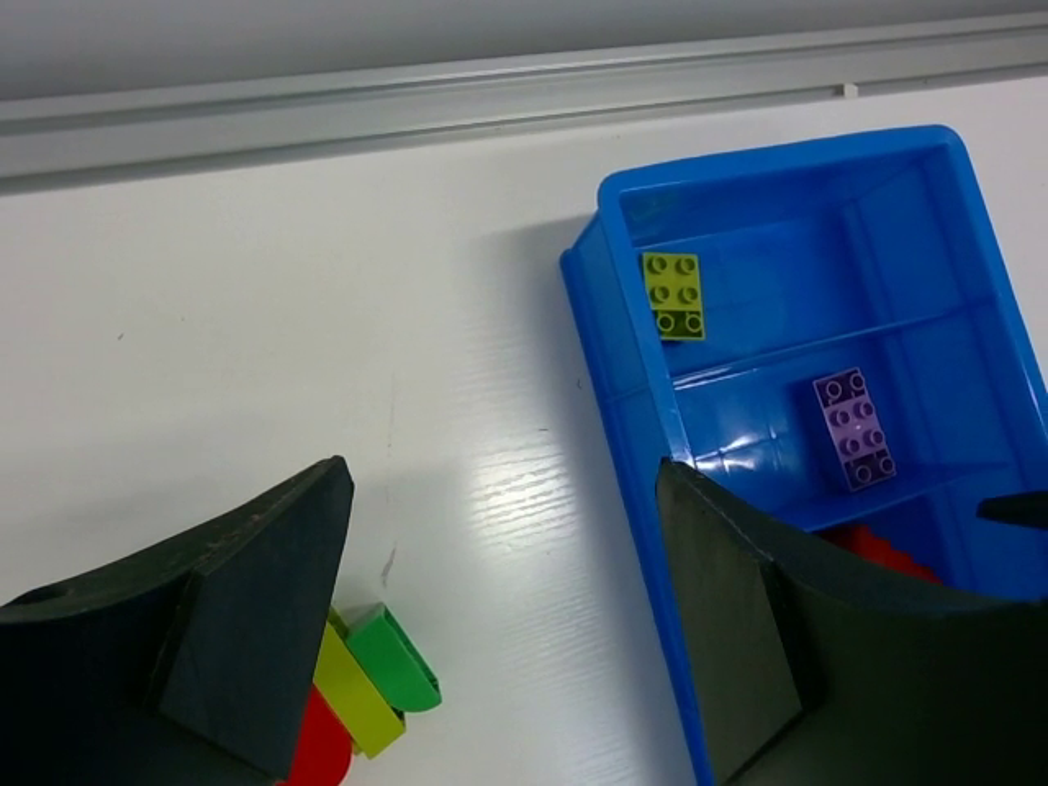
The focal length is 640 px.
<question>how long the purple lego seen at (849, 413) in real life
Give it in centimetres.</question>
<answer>6.1 cm</answer>
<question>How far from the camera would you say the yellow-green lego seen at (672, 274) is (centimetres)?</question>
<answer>33.9 cm</answer>
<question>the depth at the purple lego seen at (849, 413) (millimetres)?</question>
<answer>346 mm</answer>
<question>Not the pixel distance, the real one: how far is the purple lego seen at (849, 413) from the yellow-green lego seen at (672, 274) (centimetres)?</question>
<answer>12.3 cm</answer>
